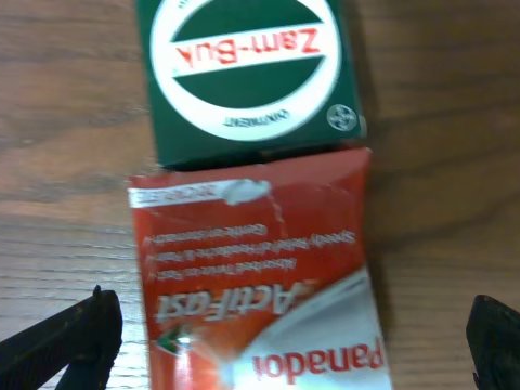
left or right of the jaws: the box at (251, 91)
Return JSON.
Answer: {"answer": "left"}
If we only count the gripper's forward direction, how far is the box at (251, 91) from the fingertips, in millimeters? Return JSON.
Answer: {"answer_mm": 37}
